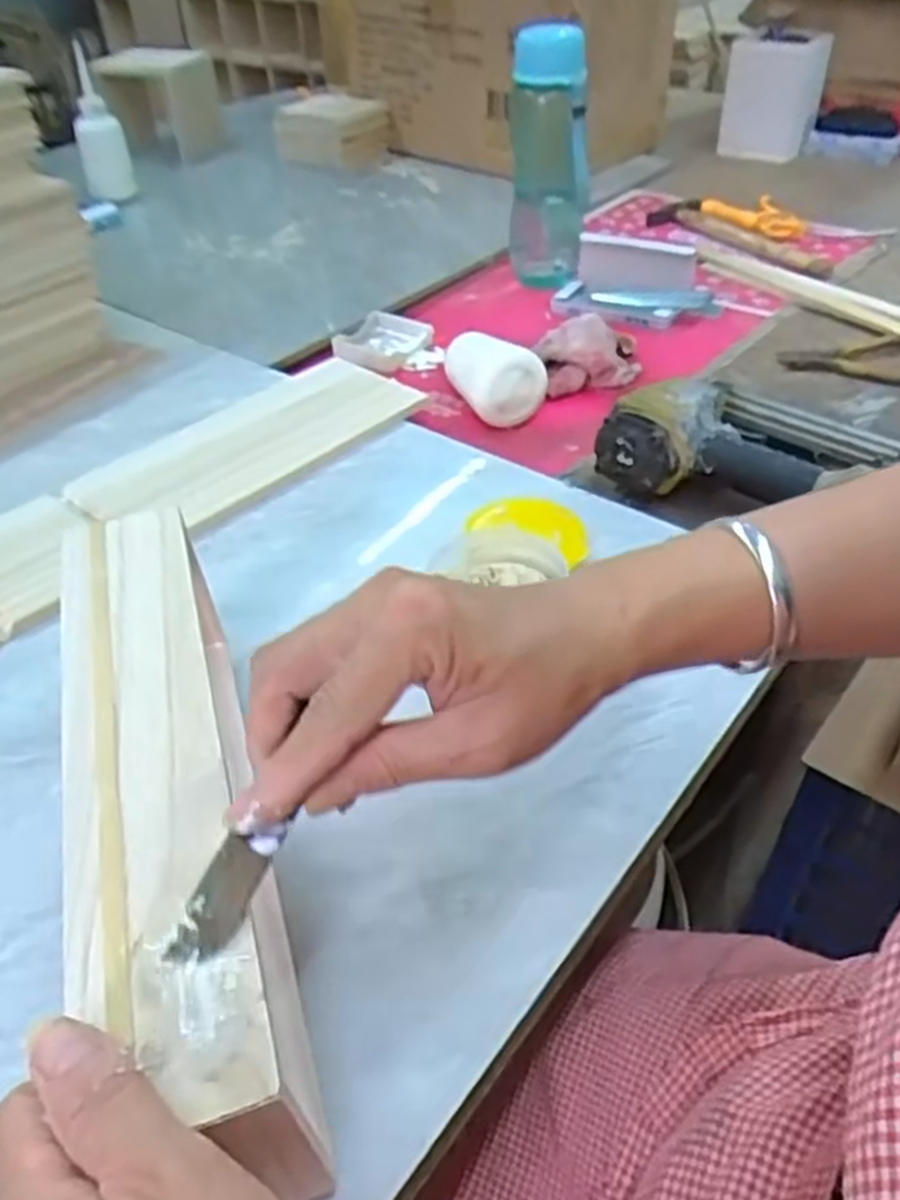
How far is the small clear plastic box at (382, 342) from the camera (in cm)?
84.8
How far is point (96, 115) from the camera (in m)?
1.085
